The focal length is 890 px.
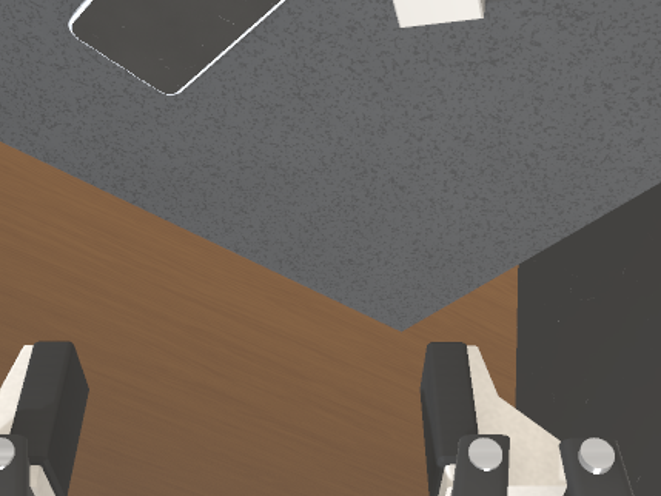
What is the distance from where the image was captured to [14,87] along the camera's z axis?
559 millimetres

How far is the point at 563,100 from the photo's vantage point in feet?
1.645

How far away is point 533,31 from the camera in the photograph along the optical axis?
46.4 cm

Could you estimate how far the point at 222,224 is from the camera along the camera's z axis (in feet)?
2.132

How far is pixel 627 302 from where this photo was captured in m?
0.727

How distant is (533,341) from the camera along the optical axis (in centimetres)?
81.0

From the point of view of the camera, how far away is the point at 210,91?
0.537 m

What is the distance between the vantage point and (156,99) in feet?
1.803

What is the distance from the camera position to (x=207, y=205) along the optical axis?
63.4 centimetres
